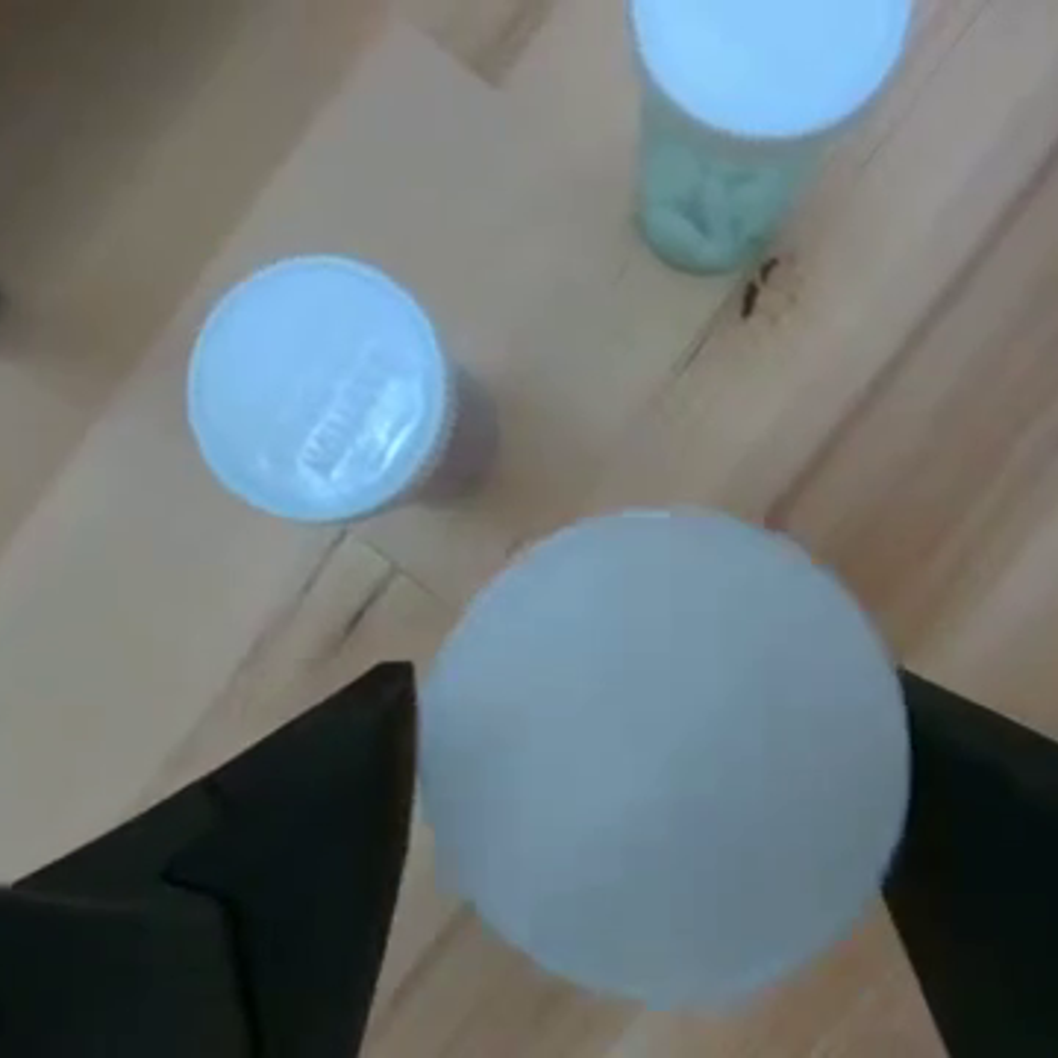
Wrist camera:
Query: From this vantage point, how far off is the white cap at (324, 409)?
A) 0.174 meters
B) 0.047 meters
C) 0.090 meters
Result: C) 0.090 meters
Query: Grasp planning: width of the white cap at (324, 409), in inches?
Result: 1.0 inches
